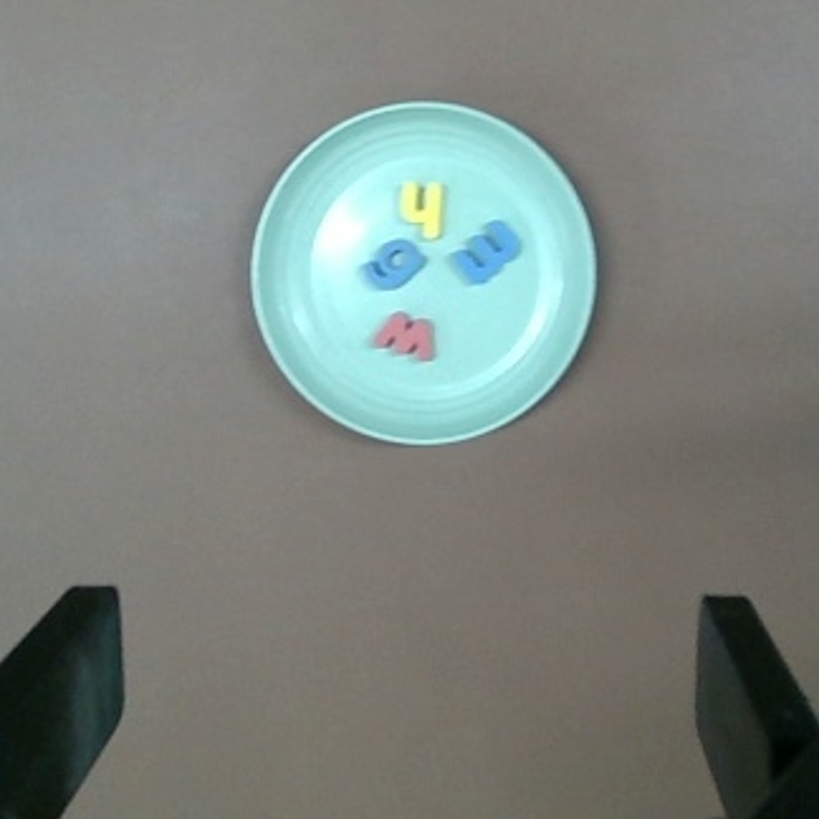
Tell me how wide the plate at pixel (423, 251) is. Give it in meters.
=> 0.201
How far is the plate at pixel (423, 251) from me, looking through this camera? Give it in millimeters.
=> 592
